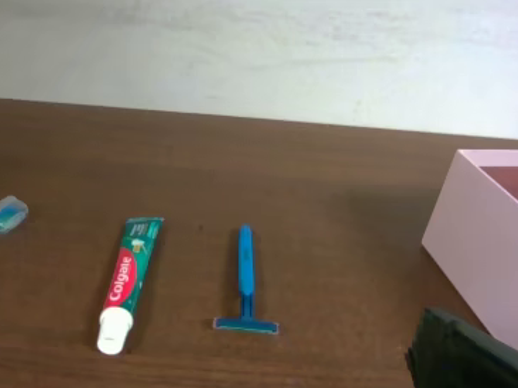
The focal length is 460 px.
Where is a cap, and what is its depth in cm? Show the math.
Pixel: (116, 320)
Opposite edges: (112, 355), (118, 307)
Apparent size = √((118 − 112)² + (355 − 307)²) = 48 px
Real size ≈ 2.8 cm
Depth = focal length × real size ÷ apparent size = 460 × 2.8 ÷ 48 = 26.8 cm
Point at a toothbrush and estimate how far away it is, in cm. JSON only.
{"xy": [6, 213], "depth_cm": 39.1}
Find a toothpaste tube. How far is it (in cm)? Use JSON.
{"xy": [141, 227], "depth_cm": 38.0}
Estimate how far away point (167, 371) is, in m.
0.28
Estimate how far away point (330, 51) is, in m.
0.57
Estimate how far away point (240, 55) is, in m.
0.58
